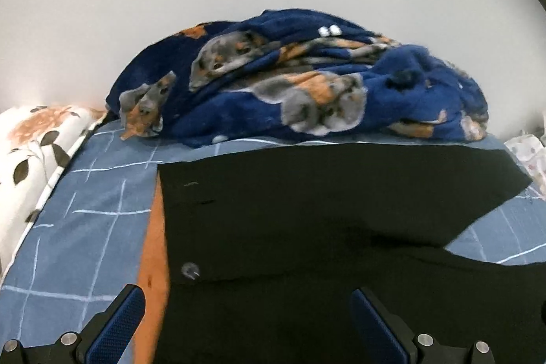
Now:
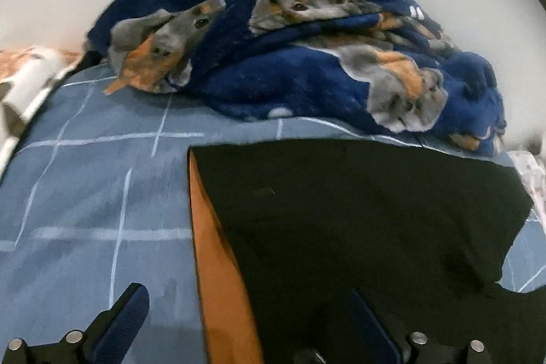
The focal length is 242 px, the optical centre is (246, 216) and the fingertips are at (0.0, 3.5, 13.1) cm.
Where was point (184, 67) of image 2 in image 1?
[159, 119]
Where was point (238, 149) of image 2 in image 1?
[187, 163]
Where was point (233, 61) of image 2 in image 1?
[187, 111]
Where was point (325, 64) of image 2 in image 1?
[241, 100]
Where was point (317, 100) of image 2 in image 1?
[243, 125]
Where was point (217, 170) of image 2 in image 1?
[171, 176]
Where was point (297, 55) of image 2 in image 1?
[221, 98]
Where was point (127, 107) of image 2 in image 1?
[133, 147]
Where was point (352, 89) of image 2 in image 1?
[268, 111]
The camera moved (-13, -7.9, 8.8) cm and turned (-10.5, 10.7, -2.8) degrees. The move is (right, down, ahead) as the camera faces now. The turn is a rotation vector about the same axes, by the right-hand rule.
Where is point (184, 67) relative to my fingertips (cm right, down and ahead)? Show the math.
In image 1: (159, 119)
Lens distortion: too large to triangulate
Depth ~ 19.4 cm
Right of the camera ~ -5.9 cm
Down from the camera ~ -14.3 cm
From the fingertips = (right, down, depth) - fingertips = (-5.9, -14.3, 19.4) - (0.0, 3.5, 13.1) = (-5.9, -17.8, 6.3) cm
If I closed now, would that point be between the fingertips? no
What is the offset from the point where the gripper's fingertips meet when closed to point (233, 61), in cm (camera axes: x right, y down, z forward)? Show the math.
In image 1: (187, 111)
Lens distortion: too large to triangulate
Depth ~ 19.7 cm
Right of the camera ~ -1.2 cm
Down from the camera ~ -14.8 cm
From the fingertips = (right, down, depth) - fingertips = (-1.2, -14.8, 19.7) - (0.0, 3.5, 13.1) = (-1.2, -18.3, 6.6) cm
If I closed now, would that point be between the fingertips? no
